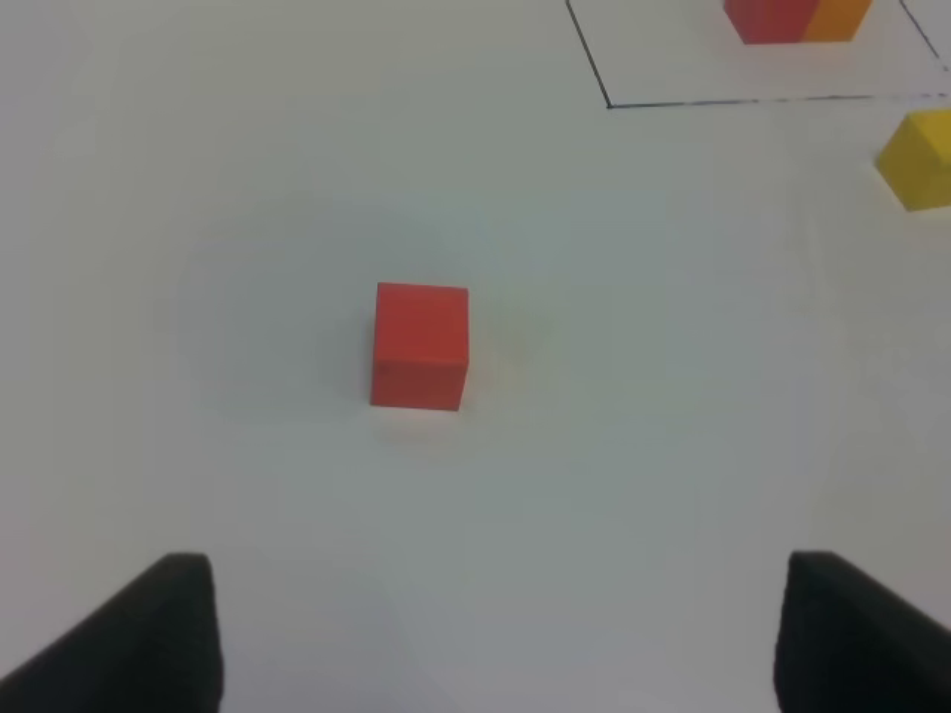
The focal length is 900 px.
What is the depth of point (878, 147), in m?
0.549
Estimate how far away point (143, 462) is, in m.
0.371
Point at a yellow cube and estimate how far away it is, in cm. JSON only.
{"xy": [919, 159], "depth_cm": 51.3}
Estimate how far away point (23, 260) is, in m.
0.418
